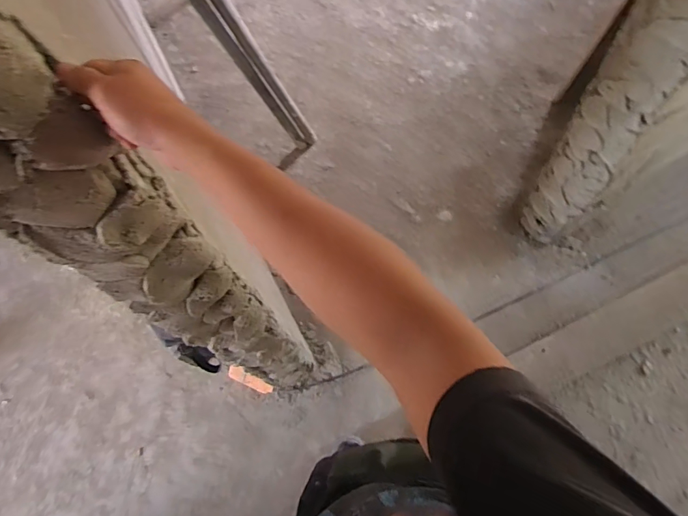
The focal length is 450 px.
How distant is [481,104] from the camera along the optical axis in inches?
76.90

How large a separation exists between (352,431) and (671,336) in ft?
3.641

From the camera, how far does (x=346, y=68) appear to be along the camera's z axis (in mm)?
2107

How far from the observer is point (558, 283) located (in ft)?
5.473

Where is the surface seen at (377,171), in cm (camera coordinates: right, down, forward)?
(13.5, -35.8, 188.9)

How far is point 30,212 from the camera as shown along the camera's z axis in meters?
0.440

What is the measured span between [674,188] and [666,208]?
0.092 metres

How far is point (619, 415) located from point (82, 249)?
1612 millimetres

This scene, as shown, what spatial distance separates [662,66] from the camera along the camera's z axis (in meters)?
0.966

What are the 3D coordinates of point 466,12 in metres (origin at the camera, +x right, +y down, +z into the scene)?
(0.564, -1.145, 2.144)

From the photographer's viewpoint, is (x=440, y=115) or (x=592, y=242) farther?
(x=440, y=115)

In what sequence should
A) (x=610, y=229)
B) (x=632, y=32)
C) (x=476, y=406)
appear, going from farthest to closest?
(x=610, y=229) > (x=632, y=32) > (x=476, y=406)

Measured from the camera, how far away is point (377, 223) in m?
1.762

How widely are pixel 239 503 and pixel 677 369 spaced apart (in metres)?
1.533

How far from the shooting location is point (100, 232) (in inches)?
19.18

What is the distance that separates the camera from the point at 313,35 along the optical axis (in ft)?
7.290

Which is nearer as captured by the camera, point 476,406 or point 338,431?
point 476,406

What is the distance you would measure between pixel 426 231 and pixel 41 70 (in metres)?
1.499

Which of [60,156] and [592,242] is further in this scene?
[592,242]

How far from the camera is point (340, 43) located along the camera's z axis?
217.7cm

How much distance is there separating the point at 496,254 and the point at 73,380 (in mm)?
1719

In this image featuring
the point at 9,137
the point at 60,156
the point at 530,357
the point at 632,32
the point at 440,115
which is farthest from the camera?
the point at 440,115

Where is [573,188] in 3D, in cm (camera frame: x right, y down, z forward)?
(68.0, -20.6, 138.8)
